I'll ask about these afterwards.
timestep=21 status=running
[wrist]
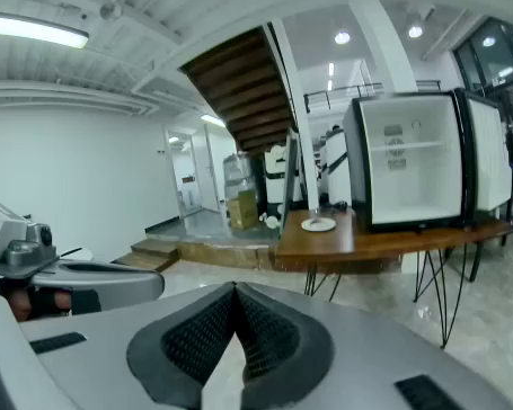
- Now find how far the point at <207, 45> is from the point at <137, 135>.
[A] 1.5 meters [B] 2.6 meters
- [B]
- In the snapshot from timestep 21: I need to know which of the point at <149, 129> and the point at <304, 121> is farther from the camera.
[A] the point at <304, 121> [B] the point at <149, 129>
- [B]
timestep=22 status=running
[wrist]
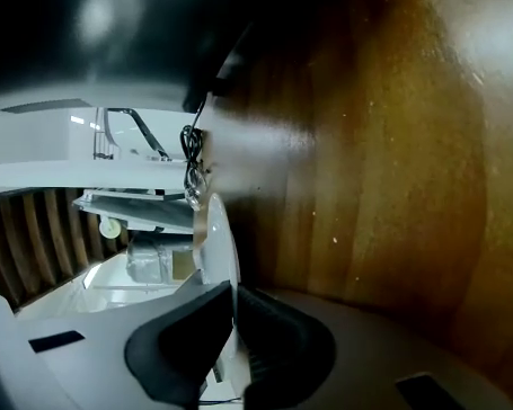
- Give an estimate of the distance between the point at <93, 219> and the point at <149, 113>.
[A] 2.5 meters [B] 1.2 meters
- [A]
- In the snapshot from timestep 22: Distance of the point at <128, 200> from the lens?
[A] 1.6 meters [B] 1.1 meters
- [B]
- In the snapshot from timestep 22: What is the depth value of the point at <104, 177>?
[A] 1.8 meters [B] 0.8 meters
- [B]
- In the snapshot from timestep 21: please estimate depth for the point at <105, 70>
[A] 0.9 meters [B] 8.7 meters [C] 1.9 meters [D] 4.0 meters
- [C]
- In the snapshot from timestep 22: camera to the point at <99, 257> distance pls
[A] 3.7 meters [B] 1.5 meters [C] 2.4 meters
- [C]
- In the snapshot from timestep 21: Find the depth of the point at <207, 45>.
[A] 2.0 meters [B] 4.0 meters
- [A]
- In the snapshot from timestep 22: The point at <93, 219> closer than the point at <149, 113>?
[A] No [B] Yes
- [A]
